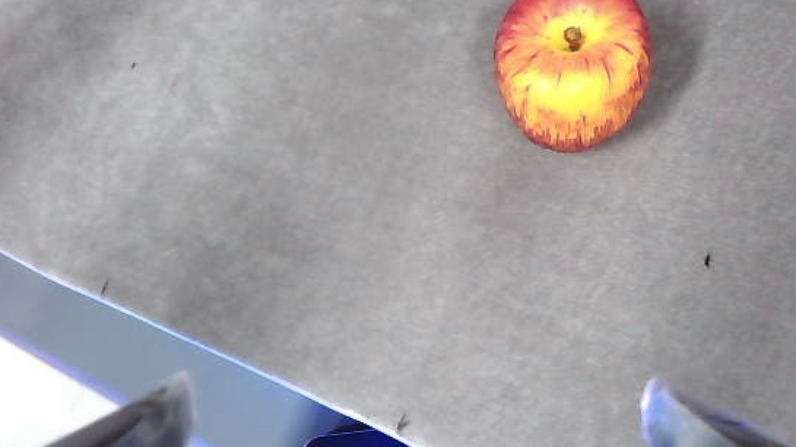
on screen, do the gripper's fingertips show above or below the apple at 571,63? In the photo, the gripper's fingertips are below the apple at 571,63.
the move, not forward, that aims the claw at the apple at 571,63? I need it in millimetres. Jog 63 mm to the right and 54 mm up.
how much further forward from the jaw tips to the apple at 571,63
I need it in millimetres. Still 173 mm.
